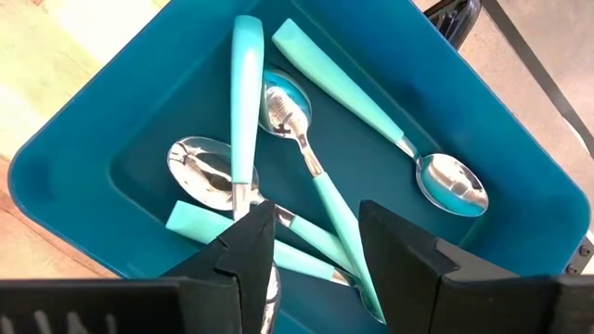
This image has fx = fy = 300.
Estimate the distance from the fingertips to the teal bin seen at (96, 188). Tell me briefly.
Roughly 13.8 cm.
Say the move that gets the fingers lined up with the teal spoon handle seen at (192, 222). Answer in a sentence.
Move the gripper 7.1 cm left and 3.8 cm down.
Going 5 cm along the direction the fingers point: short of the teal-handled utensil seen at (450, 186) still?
Yep
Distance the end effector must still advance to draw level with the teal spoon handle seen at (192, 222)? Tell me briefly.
5.9 cm forward.
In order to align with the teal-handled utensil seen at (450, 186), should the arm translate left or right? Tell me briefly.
Easy: right.
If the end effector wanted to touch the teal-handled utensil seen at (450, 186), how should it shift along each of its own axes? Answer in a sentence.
Measured from the fingertips in the end effector's frame, the teal-handled utensil seen at (450, 186) lies 10.0 cm right, 3.4 cm down and 10.2 cm forward.
